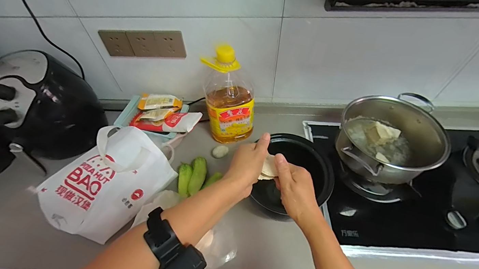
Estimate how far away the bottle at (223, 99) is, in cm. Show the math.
Edges: (220, 44), (237, 141)
Actual span ≈ 32.8 cm
Span in pixels = √((237 - 220)² + (141 - 44)²) = 98 px
Focal length ≈ 220 px
Distance from the camera = focal length · actual span / span in pixels = 220 · 32.8 / 98 = 73.6 cm
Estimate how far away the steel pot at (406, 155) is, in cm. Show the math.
Edges: (335, 141), (450, 141)
Actual span ≈ 32.3 cm
Span in pixels = 450 - 335 = 115 px
Distance from the camera = focal length · actual span / span in pixels = 220 · 32.3 / 115 = 61.8 cm
